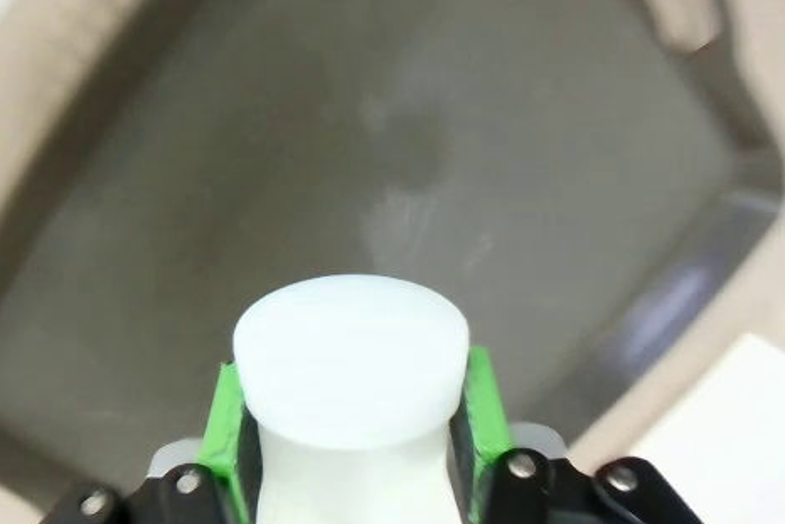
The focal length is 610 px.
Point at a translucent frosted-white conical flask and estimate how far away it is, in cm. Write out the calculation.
Position in the image: (352, 361)
Endpoints: (261, 447), (447, 447)
Size in pixels = 447 − 261 = 186 px
Real size ≈ 3.9 cm
Distance from the camera = focal length × real size / size in pixels = 610 × 3.9 / 186 = 12.8 cm
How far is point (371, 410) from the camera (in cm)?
11.2
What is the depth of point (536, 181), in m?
0.251
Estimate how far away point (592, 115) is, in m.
0.240
